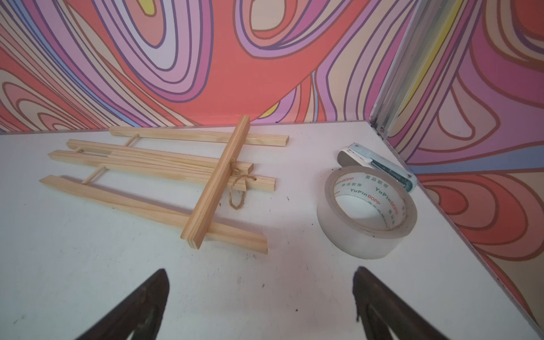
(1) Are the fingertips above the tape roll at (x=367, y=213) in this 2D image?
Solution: No
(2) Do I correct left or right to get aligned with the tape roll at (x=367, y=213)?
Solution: Right
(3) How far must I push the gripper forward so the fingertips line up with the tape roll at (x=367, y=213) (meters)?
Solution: 0.146 meters
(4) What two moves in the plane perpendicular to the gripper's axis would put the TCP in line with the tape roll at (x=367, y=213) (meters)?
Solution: 0.141 meters to the right and 0.077 meters down
